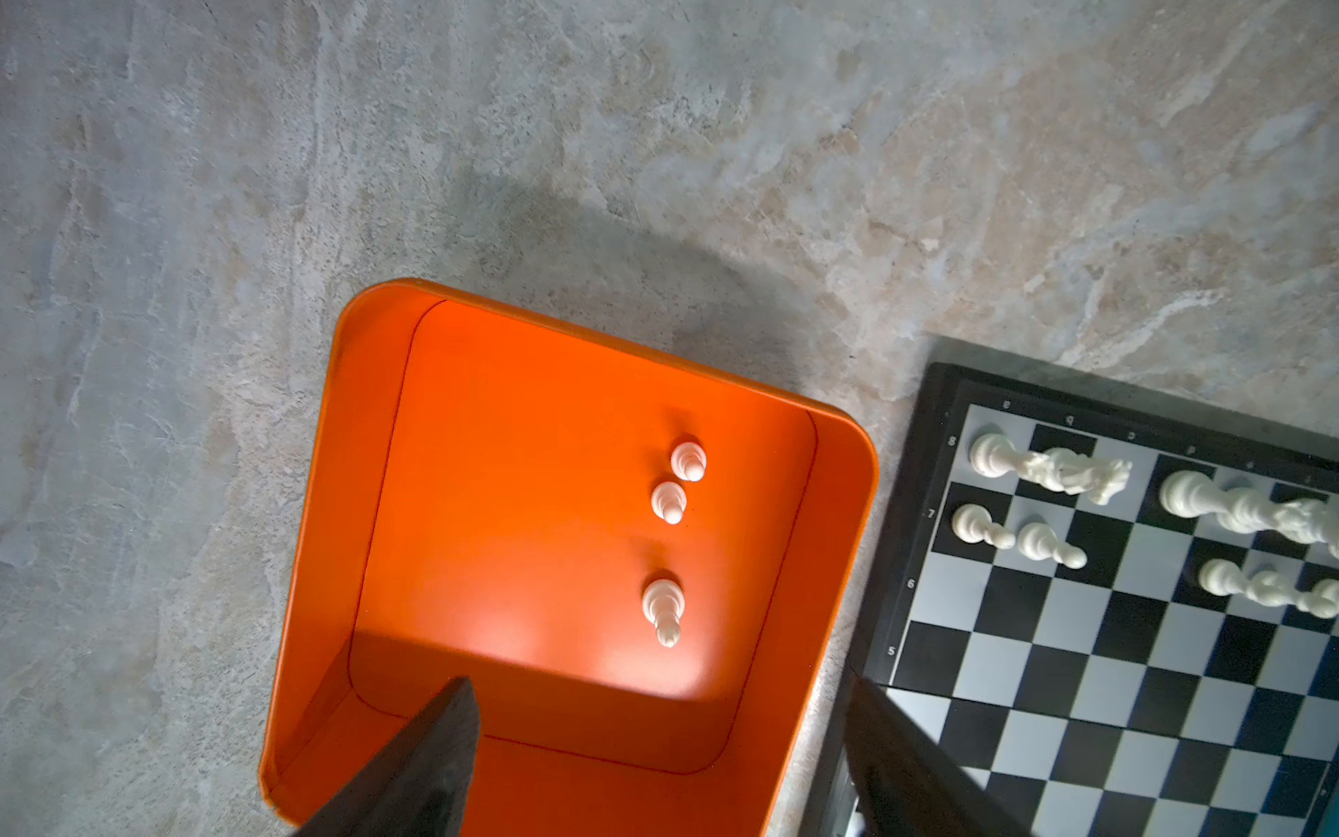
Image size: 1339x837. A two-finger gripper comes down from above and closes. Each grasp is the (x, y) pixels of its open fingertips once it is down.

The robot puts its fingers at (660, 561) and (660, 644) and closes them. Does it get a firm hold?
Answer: Yes

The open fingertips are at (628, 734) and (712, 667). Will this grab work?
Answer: No

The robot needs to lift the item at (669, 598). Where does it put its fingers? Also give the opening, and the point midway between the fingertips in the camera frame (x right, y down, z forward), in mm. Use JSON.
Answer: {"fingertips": [[656, 664], [672, 541]], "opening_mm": 55, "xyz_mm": [2, 74, 215]}

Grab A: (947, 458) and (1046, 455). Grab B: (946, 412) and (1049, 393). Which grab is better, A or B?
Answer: A

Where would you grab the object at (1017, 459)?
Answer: [[972, 476], [1021, 435]]

